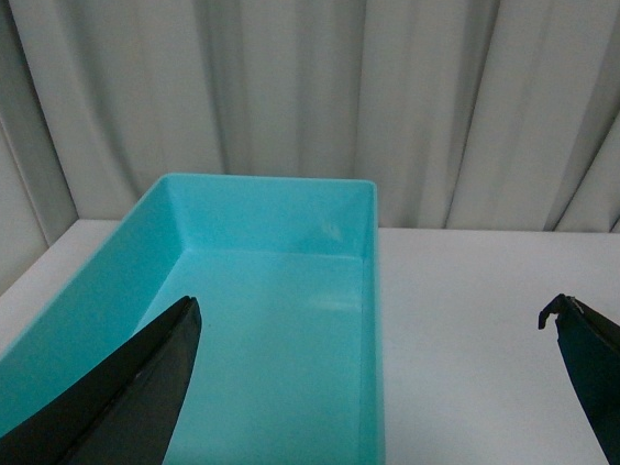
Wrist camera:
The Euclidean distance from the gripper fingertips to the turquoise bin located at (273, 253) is 43.6 centimetres.
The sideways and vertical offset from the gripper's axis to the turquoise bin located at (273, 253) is 7.8 centimetres to the left and 24.3 centimetres down.
